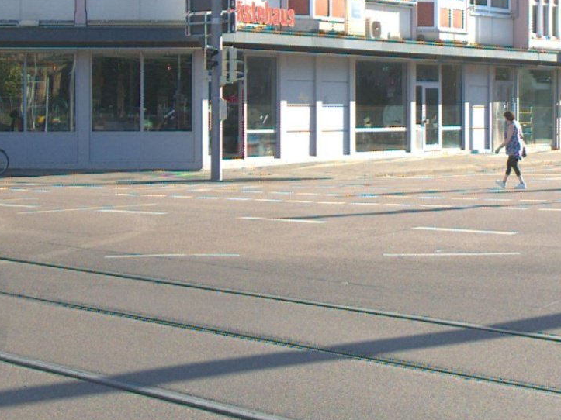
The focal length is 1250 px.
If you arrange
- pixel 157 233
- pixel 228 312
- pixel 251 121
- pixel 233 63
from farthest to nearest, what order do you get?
1. pixel 251 121
2. pixel 233 63
3. pixel 157 233
4. pixel 228 312

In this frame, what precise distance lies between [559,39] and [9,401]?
145ft

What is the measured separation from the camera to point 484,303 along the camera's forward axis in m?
10.4

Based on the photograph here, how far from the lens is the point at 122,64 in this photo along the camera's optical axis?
42.4 metres

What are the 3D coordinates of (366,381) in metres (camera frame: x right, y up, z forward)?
(0.51, -0.97, 7.54)

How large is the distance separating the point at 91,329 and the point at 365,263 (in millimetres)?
4317

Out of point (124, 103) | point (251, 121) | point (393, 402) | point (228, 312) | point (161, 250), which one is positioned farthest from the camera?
point (124, 103)

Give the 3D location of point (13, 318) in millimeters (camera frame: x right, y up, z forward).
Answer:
(-2083, -802, 9926)

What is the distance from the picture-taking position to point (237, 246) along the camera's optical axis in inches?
570

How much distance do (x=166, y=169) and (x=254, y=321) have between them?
25.6m

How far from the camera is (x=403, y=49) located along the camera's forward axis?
40.5 meters

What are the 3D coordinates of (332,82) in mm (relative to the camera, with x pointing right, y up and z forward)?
(1638, 3821, 39275)

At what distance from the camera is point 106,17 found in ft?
112

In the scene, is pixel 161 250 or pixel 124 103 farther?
pixel 124 103

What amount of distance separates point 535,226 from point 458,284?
551 cm

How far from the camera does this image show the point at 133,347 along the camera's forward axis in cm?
861

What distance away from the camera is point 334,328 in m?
9.40

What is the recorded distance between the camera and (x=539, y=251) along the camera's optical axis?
13777 mm

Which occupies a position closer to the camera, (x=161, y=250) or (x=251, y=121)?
(x=161, y=250)

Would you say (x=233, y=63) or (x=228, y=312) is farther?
(x=233, y=63)

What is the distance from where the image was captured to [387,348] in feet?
28.2

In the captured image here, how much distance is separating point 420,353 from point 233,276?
13.3ft

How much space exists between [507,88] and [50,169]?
1952cm
